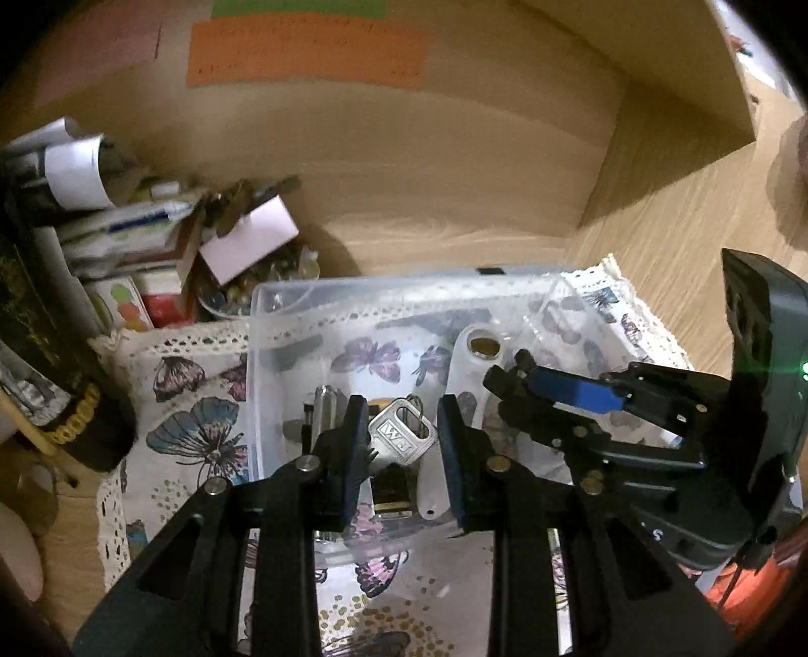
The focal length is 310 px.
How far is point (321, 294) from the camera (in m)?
0.20
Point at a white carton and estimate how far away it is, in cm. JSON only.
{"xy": [248, 238], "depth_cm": 19.7}
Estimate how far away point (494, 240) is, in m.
0.40
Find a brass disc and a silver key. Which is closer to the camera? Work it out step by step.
Brass disc: at (483, 347), depth ≈ 22.9 cm
Silver key: at (399, 437), depth ≈ 11.7 cm
Comparison: 11.7 < 22.9
Answer: silver key
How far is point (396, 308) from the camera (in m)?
0.29
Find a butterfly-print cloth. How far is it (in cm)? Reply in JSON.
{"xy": [187, 420], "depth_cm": 16.5}
